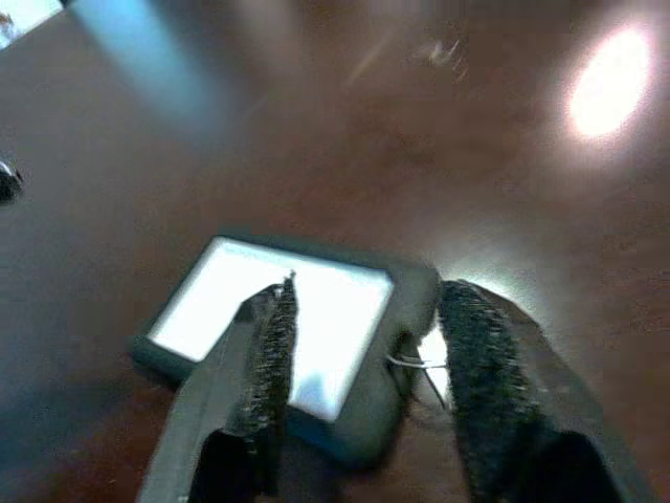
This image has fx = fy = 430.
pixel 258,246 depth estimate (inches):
6.5
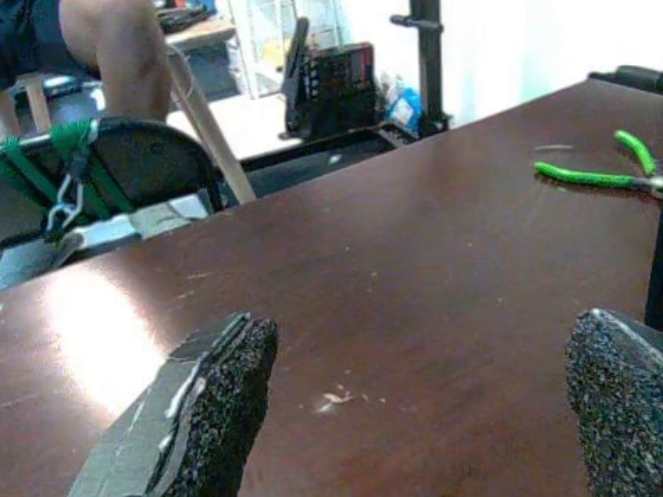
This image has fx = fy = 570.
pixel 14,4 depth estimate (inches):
38.3
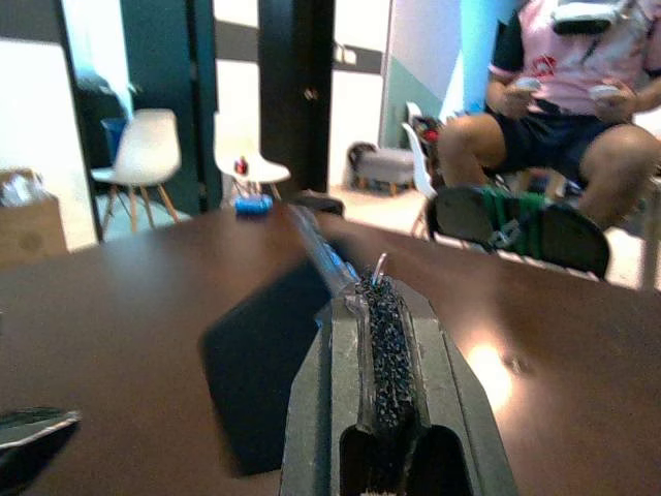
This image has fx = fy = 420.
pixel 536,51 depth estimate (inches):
42.2
